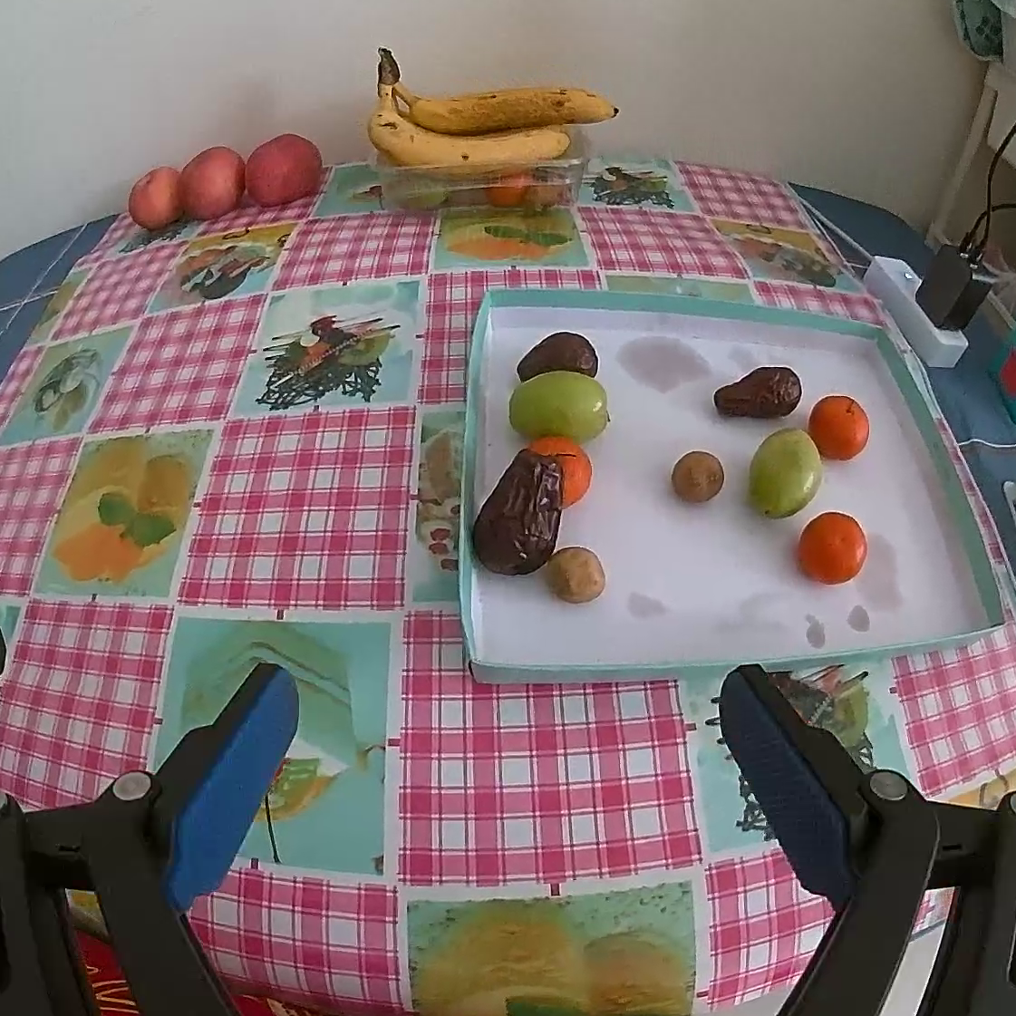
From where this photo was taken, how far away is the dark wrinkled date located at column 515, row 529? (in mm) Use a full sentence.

From the viewpoint of this photo, the dark wrinkled date located at column 515, row 529 is 236 mm away.

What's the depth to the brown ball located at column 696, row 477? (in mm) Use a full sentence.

The estimated depth of the brown ball located at column 696, row 477 from the camera is 262 mm.

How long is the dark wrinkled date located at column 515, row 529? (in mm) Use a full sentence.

The longest side of the dark wrinkled date located at column 515, row 529 is approximately 54 mm.

